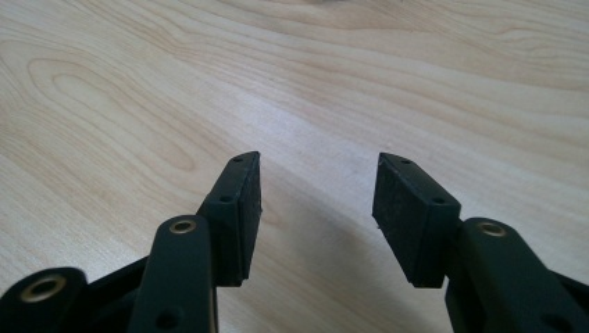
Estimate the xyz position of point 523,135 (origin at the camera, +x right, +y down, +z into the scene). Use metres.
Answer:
(0.106, -0.014, 0.139)

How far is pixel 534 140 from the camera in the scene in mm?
138

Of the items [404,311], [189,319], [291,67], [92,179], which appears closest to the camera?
[189,319]

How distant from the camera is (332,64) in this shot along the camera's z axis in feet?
0.53

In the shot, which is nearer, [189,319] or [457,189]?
[189,319]

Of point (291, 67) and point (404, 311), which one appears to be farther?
point (291, 67)

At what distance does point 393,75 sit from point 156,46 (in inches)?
5.23

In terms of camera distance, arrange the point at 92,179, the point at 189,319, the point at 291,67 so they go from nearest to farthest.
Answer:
the point at 189,319 < the point at 92,179 < the point at 291,67

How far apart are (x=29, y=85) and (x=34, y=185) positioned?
63 millimetres

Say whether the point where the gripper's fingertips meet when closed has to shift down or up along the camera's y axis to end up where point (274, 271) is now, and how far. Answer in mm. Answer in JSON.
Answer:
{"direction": "down", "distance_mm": 35}

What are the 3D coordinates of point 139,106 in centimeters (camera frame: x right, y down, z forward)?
(-7.9, -3.1, 15.5)

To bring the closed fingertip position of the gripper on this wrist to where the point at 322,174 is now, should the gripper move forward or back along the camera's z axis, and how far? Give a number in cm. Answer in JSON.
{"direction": "forward", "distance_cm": 2.3}

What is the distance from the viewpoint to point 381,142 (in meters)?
0.14

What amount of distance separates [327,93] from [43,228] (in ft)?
0.47

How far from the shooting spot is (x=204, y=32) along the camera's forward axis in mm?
174

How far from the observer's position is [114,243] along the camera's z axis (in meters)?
0.13

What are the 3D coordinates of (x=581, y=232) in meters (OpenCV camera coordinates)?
(0.115, 0.027, 0.120)

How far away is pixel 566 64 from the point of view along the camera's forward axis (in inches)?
6.08

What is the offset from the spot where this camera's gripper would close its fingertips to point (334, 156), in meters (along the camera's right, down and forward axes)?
(0.010, -0.011, 0.026)

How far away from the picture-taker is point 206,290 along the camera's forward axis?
5.1cm

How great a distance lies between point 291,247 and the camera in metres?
0.12

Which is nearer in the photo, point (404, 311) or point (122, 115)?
point (404, 311)

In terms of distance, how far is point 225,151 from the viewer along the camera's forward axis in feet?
0.46

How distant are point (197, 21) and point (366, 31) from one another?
0.10m

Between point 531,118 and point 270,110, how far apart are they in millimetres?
125

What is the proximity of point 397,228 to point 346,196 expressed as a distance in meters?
0.04

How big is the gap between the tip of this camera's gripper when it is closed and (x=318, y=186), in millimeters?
21
